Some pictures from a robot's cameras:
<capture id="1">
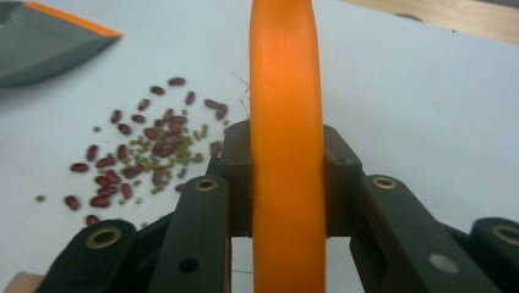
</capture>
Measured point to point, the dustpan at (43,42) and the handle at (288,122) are 38.8 centimeters apart.
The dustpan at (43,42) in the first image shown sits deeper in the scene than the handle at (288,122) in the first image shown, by 25.2 centimeters.
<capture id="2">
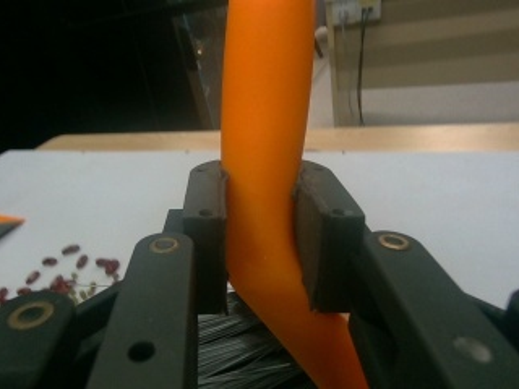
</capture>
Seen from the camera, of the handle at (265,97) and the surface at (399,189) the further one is the surface at (399,189).
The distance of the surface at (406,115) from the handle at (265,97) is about 154.1 centimeters.
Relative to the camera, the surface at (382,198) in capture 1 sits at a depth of 6.7 centimeters.
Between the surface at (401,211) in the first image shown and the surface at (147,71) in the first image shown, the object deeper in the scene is the surface at (147,71) in the first image shown.
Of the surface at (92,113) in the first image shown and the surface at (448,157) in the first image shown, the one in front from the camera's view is the surface at (448,157) in the first image shown.
